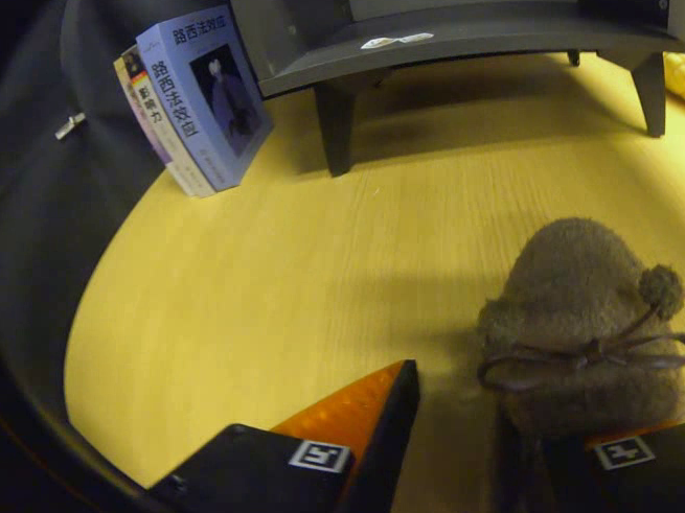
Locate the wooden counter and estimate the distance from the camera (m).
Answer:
(300, 252), 0.296 m

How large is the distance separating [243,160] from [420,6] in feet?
1.17

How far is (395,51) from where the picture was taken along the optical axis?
20.6cm

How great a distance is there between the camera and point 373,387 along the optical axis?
138mm

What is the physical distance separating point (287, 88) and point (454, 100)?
0.756 feet

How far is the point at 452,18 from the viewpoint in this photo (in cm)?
25.7

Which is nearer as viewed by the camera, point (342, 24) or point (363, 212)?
point (363, 212)

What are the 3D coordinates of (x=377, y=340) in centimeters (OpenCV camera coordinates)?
(1.9, 6.2, 21.7)

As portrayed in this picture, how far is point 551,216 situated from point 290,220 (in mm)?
233

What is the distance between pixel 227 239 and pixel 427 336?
24.3 centimetres

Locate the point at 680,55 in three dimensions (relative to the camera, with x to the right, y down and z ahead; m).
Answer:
(0.379, -0.288, 0.188)

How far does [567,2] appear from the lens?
259mm

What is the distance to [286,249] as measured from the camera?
0.31 metres

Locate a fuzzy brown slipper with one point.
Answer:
[583, 325]

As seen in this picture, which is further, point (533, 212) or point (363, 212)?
point (363, 212)

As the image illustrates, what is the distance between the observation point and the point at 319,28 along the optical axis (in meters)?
0.31

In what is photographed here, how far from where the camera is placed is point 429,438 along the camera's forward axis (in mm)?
166

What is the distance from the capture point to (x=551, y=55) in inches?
15.30
